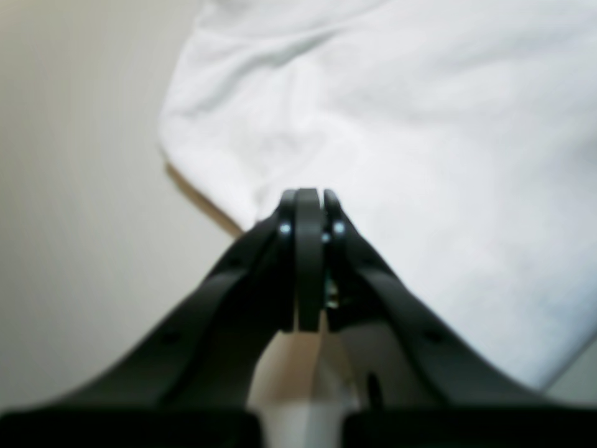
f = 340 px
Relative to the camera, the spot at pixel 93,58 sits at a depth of 28 cm.
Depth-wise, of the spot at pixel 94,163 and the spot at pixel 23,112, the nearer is the spot at pixel 94,163.
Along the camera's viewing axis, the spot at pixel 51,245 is 26 cm out.
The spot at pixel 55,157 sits 28 cm from the camera.
